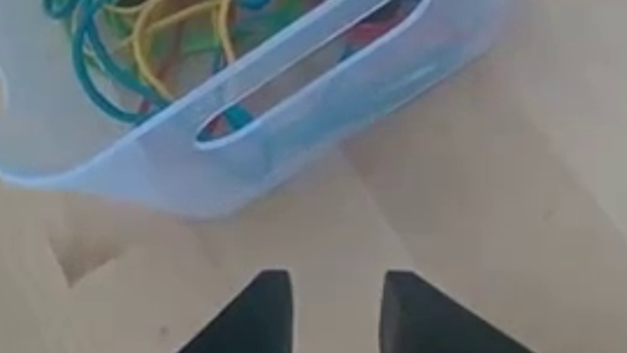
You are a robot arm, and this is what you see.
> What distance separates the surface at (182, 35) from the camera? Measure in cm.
Its depth is about 22.7 centimeters.
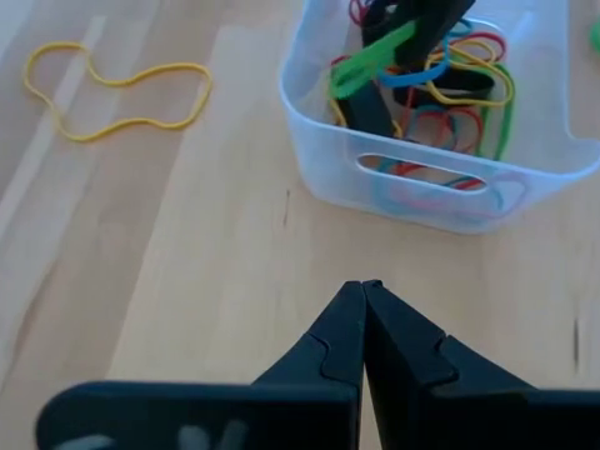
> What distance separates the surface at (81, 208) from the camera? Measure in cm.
Its depth is about 23.8 centimeters.
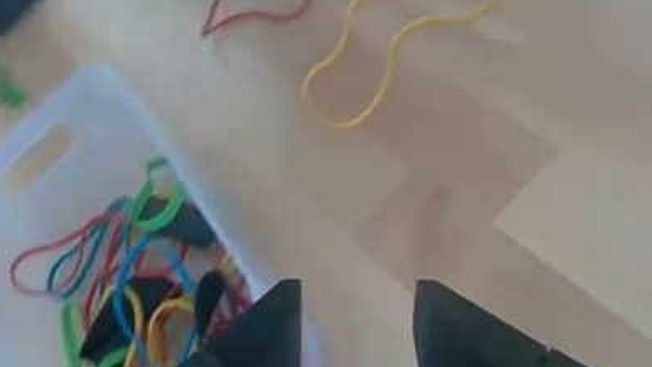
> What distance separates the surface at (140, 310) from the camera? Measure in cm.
Its depth is about 26.2 centimeters.
